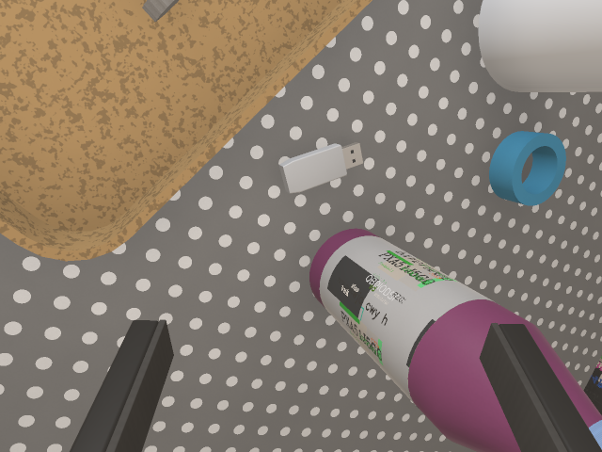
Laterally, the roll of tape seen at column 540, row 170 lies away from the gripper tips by 16 centimetres right.
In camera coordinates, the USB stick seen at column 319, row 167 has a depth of 22 centimetres.
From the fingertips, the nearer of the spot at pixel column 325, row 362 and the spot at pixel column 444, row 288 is the spot at pixel column 444, row 288.
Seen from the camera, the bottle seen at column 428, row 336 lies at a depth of 16 centimetres.
